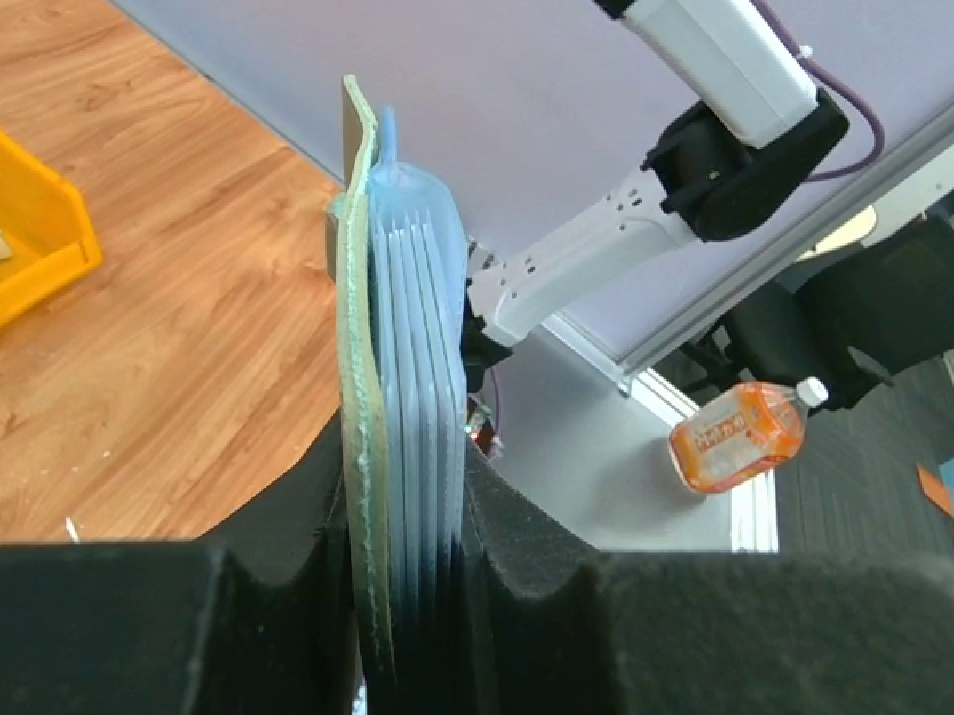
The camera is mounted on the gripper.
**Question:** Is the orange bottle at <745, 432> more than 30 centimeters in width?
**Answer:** No

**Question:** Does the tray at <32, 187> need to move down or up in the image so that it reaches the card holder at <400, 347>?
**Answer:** Down

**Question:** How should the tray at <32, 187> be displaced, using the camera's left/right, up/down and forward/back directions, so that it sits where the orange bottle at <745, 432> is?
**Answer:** Right 72.3 centimeters, down 24.1 centimeters and forward 26.3 centimeters

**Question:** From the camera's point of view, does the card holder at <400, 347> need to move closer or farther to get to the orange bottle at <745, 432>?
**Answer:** Farther

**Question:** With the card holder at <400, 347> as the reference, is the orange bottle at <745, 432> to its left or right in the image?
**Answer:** Right

